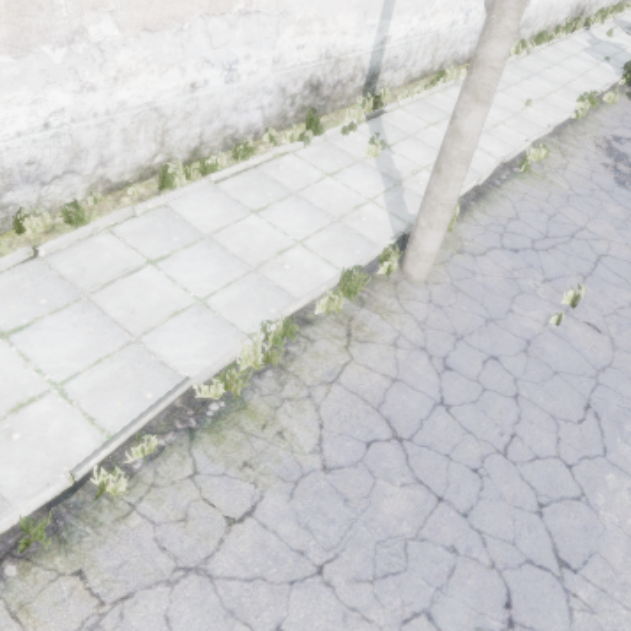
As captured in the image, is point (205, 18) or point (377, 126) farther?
point (377, 126)

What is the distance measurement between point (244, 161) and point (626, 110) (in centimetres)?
1331

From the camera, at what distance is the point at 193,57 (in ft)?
29.2

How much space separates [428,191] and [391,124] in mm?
5492

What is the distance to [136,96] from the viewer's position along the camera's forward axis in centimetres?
859

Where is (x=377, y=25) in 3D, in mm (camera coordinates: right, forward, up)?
(1396, 11993, 6548)

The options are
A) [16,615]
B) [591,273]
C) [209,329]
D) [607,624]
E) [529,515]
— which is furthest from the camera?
[591,273]

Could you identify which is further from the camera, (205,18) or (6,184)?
(205,18)

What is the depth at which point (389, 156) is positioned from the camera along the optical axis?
11.7 meters

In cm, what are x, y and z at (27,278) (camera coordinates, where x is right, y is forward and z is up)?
(-365, 792, 54)

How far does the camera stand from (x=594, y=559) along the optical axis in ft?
20.4

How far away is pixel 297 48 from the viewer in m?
10.5

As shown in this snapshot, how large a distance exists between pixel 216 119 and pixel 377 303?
14.9 ft

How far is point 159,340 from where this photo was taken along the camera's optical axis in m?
7.49

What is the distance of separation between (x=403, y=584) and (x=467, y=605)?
66 centimetres

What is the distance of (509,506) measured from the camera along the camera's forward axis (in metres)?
6.54

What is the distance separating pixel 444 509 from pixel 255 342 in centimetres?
290

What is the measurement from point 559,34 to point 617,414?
63.2ft

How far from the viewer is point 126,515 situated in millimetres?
6022

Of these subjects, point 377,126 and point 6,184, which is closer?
point 6,184

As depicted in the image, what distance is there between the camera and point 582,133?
14.4m

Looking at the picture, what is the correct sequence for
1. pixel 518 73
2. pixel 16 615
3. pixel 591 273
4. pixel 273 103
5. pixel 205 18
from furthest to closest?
1. pixel 518 73
2. pixel 273 103
3. pixel 591 273
4. pixel 205 18
5. pixel 16 615

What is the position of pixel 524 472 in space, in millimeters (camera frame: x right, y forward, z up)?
(2564, 6860, -1888)
